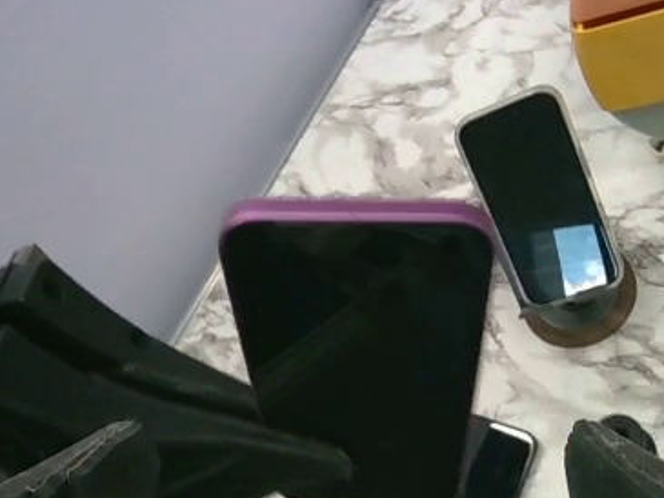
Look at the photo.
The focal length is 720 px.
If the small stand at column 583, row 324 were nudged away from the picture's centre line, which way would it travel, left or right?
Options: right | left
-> right
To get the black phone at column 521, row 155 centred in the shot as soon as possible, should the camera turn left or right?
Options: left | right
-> right
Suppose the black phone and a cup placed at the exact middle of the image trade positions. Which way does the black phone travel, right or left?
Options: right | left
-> left
